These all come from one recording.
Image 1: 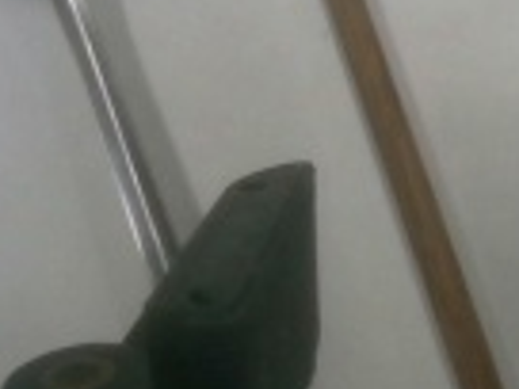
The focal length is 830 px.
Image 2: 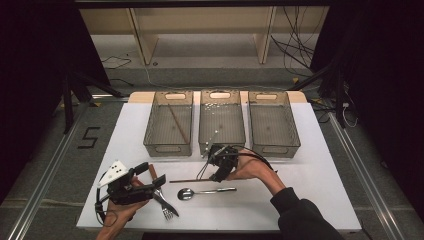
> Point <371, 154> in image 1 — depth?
about 141 millimetres
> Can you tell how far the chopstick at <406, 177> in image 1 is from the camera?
about 139 millimetres
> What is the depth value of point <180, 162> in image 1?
about 147 millimetres
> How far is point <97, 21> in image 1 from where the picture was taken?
about 151 millimetres
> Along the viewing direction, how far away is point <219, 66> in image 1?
about 147 millimetres
